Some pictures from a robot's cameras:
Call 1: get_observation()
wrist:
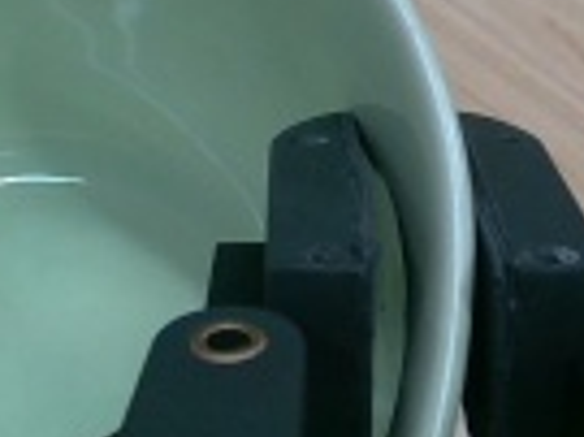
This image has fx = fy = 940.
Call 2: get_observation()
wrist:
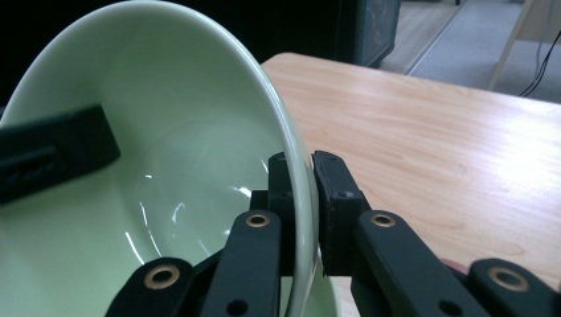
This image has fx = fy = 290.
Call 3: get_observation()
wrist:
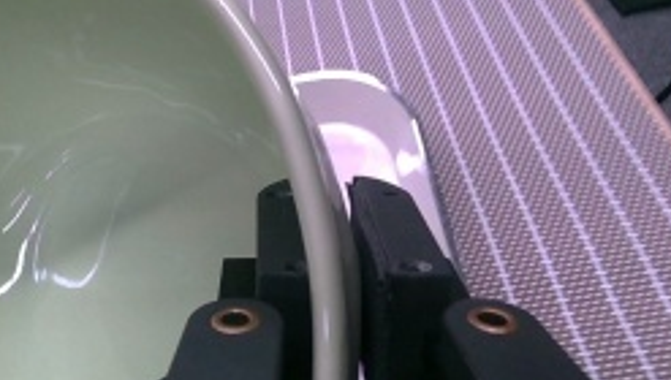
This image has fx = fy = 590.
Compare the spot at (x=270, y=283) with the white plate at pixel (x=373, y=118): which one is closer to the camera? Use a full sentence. Between the spot at (x=270, y=283) and the white plate at pixel (x=373, y=118), the one that comes first in depth is the spot at (x=270, y=283).
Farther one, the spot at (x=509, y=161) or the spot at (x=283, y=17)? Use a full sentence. As for the spot at (x=509, y=161) and the spot at (x=283, y=17), the farther away is the spot at (x=283, y=17).
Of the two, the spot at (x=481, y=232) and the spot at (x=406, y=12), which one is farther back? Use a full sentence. Of the two, the spot at (x=481, y=232) and the spot at (x=406, y=12), the farther is the spot at (x=406, y=12).
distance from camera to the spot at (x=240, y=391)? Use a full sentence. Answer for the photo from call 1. Measured from the camera, the spot at (x=240, y=391) is 6 cm away.
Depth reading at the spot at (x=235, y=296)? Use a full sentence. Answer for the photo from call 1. The spot at (x=235, y=296) lies at roughly 8 cm from the camera.
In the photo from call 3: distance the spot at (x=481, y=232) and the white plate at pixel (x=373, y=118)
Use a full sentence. Taking depth into account, the spot at (x=481, y=232) and the white plate at pixel (x=373, y=118) are 5 cm apart.
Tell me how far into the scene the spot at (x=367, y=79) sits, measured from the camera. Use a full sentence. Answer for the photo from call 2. The spot at (x=367, y=79) sits 45 cm from the camera.
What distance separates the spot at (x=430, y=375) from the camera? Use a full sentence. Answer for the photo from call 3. The picture puts the spot at (x=430, y=375) at a depth of 8 cm.
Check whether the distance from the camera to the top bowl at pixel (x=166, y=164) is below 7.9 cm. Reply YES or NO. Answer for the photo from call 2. NO
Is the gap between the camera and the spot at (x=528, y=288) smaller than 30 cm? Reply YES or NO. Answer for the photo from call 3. YES
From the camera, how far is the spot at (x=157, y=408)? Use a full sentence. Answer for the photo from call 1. The distance between the lens and the spot at (x=157, y=408) is 6 cm.
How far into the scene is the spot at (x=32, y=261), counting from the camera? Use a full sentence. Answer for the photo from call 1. From the lens, the spot at (x=32, y=261) is about 16 cm away.
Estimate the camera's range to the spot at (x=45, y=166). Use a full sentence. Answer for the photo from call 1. The camera depth at the spot at (x=45, y=166) is 16 cm.
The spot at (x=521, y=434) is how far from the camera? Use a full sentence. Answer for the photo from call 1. The range from the camera to the spot at (x=521, y=434) is 8 cm.
